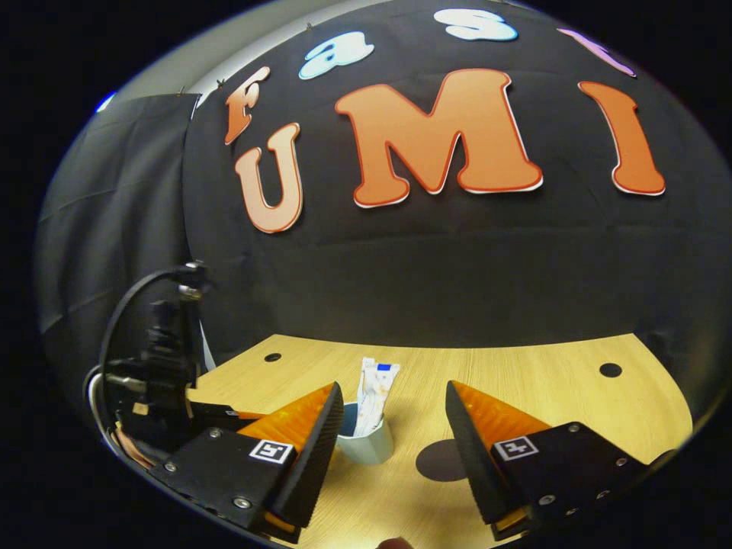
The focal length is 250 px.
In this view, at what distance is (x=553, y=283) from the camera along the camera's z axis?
346 mm

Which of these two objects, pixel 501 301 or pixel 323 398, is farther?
pixel 501 301

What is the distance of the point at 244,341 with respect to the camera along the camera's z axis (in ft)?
2.418

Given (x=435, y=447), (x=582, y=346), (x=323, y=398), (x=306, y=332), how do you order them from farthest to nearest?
(x=306, y=332)
(x=582, y=346)
(x=435, y=447)
(x=323, y=398)

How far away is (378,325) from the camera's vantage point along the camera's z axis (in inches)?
22.18

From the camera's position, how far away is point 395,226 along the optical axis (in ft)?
1.495

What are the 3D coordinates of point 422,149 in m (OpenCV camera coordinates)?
(0.095, -0.254, 0.371)

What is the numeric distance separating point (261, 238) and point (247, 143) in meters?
0.342

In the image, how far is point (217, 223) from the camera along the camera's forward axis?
673 millimetres

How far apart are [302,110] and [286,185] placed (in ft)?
0.760

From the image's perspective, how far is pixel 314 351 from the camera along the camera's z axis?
619 millimetres

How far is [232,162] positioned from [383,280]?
63.8 centimetres

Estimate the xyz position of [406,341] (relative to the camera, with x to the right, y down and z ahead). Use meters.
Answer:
(0.094, 0.181, 0.544)

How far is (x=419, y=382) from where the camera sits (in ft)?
1.363

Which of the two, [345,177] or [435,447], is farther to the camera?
[345,177]

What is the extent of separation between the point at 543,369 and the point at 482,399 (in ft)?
1.250

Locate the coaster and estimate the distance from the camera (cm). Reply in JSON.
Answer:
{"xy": [442, 460], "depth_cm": 21.9}

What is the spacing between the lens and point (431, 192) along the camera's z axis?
1.301 ft
